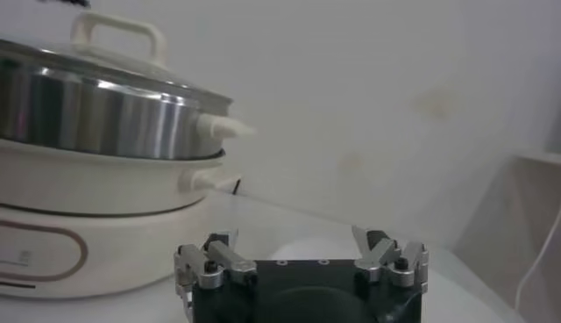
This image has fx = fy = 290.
Prompt: I'm checking: the spot at (x=180, y=89) further than 7 inches from the camera?
Response: Yes.

Prompt: How far is the spot at (x=270, y=38) from the spot at (x=3, y=240)?
Response: Approximately 23.4 inches.

Prompt: How far into the scene is the spot at (x=495, y=239), counting from the camera?
Response: Maybe 27.3 inches.

Prompt: Straight-line distance, the spot at (x=94, y=131) to the spot at (x=495, y=239)?
Response: roughly 33.0 inches

